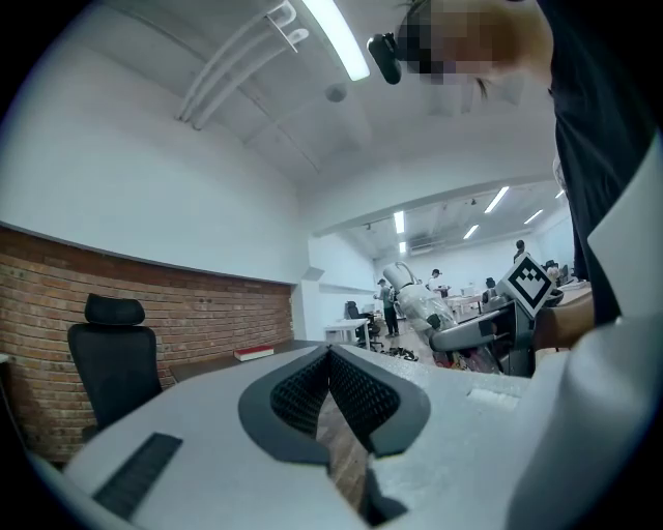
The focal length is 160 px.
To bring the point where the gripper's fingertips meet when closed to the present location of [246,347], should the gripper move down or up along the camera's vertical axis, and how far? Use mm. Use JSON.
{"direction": "down", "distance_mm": 737}

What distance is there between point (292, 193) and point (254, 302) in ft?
5.926

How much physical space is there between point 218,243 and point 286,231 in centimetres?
100.9

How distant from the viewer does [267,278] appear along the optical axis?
1.611m

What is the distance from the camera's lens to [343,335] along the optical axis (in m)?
3.055

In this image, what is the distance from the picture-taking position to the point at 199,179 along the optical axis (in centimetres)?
102.4

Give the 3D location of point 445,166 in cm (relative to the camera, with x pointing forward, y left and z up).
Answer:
(150.2, -144.4, 127.2)

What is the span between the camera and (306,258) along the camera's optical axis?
2.065 meters

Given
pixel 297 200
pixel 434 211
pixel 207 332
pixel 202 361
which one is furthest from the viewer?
pixel 434 211

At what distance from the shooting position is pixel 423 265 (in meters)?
5.243

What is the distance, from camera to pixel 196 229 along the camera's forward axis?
3.270ft

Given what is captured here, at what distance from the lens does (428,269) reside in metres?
5.151

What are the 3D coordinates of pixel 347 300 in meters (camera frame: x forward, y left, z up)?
(3.911, -0.415, -0.871)

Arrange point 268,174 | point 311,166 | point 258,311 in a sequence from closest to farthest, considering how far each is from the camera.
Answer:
point 258,311
point 268,174
point 311,166

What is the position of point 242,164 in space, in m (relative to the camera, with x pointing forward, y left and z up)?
(1.508, 1.046, 1.220)

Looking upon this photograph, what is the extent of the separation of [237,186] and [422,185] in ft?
6.982

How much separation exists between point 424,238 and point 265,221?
529.1 cm

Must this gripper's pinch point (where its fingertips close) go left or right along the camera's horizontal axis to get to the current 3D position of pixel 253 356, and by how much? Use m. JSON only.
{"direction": "left", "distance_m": 0.582}

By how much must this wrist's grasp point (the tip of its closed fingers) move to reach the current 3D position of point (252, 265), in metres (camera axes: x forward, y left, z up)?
(1.352, 0.797, 0.065)

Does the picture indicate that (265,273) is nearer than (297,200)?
Yes

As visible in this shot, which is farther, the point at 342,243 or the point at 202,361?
the point at 342,243

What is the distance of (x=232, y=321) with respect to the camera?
127.3 cm

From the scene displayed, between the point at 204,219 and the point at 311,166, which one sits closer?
the point at 204,219

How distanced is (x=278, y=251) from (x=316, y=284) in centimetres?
81.5

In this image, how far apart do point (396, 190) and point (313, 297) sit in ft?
5.980

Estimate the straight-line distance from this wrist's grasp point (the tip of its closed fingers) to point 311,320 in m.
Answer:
2.066

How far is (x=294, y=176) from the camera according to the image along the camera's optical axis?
92.50 inches
